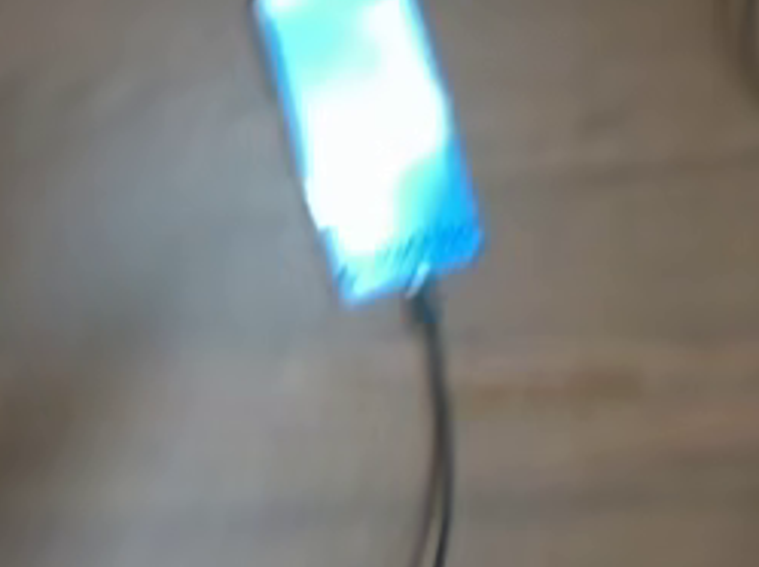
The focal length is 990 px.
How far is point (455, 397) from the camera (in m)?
0.489
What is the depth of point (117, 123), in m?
0.453
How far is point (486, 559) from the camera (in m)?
0.486
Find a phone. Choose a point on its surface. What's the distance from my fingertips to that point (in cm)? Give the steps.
Where the fingertips would meet: at (367, 542), depth ≈ 9.5 cm
Phone: at (364, 99), depth ≈ 47.8 cm
Ahead = object depth − fingertip depth = 47.8 − 9.5 = 38.3 cm
Right of the fingertips ≈ -0.5 cm
Down from the fingertips ≈ -7.8 cm
Distance = √(ahead² + right² + down²) = √(38.3² + (-0.5)² + (-7.8)²) = 39.1 cm
